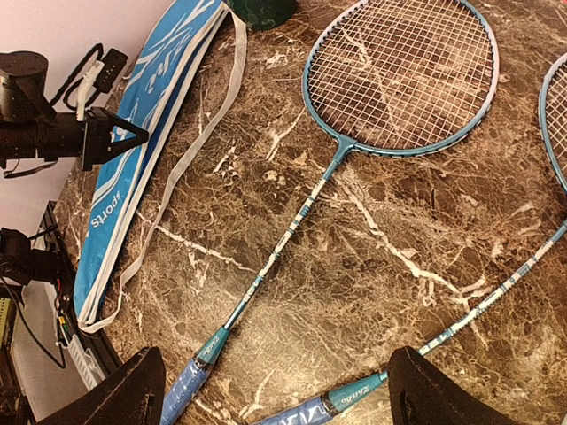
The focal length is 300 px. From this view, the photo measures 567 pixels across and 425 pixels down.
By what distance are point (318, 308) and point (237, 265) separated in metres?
0.096

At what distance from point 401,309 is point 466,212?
0.095m

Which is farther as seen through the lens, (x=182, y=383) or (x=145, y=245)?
(x=145, y=245)

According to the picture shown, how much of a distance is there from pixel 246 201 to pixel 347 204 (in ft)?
0.355

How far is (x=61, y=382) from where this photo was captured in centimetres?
43.3

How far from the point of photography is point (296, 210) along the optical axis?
0.944 ft

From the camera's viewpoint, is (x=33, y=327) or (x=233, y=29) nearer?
(x=233, y=29)

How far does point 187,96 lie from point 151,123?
6.7 centimetres

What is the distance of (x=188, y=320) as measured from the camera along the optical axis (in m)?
0.318

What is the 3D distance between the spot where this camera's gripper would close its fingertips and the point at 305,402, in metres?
0.168

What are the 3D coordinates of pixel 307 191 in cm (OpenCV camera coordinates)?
(3.1, -2.0, 28.6)

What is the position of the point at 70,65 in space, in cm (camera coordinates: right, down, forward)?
(-44.4, -31.9, 50.1)

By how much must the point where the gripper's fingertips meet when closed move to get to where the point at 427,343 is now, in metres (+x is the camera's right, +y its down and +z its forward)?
(0.114, 0.046, 0.100)

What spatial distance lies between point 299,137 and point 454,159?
15.3 centimetres

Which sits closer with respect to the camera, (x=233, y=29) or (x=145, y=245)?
(x=145, y=245)

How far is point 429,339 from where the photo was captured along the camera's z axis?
20.4cm

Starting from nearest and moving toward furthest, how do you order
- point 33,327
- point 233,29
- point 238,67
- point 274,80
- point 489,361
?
point 489,361 < point 274,80 < point 238,67 < point 233,29 < point 33,327

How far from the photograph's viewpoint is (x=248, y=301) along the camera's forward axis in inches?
10.84

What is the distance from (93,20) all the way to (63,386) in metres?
0.762

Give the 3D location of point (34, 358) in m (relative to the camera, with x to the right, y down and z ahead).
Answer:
(-0.588, 0.354, 0.518)

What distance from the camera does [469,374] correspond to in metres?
0.181

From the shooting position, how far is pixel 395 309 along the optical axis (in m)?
0.224

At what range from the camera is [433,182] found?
23.2 centimetres

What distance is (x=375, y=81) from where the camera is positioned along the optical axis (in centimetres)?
27.9

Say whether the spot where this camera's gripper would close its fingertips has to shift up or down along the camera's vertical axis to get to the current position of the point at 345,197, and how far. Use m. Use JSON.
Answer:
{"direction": "up", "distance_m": 0.065}

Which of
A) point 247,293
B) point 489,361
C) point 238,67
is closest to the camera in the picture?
point 489,361

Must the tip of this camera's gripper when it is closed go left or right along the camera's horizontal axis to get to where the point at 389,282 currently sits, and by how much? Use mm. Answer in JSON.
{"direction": "right", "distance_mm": 93}
